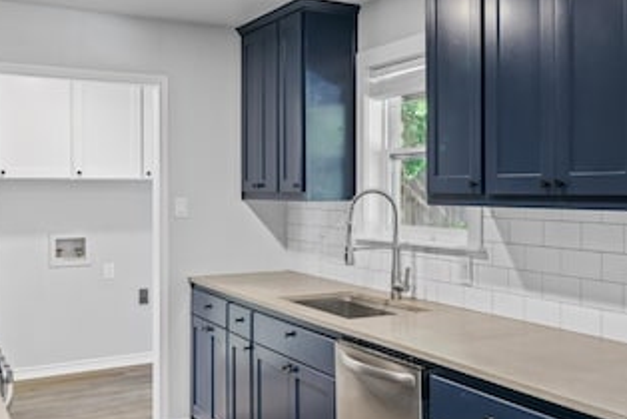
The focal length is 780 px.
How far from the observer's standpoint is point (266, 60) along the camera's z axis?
4.59 m

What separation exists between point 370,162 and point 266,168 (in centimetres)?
74

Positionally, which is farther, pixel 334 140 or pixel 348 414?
pixel 334 140

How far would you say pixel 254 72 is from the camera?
477 centimetres

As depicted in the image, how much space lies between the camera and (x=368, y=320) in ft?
10.2

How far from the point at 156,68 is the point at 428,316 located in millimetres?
2439

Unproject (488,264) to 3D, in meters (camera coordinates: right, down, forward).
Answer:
(0.74, 0.23, 3.23)

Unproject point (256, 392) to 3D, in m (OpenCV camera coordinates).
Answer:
(-0.26, 0.88, 3.87)

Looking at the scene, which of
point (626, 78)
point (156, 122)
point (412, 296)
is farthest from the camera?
point (156, 122)

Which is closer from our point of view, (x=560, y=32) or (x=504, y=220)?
(x=560, y=32)

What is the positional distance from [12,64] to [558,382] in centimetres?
345

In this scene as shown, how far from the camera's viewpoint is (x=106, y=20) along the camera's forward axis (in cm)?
461

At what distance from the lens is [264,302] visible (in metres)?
3.75

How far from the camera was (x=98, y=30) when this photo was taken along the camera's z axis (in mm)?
4593

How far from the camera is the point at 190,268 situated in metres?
4.87

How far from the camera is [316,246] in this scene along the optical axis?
4.74 m

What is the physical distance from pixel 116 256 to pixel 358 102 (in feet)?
9.39

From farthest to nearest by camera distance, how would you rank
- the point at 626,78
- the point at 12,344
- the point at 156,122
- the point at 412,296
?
the point at 12,344 → the point at 156,122 → the point at 412,296 → the point at 626,78

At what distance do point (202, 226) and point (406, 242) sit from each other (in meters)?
1.55

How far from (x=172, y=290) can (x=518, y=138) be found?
9.28 feet

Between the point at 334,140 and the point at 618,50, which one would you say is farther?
the point at 334,140

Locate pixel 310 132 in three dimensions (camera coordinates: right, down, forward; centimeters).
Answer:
(-1, -41, 416)

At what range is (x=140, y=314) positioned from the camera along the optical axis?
6.41 m
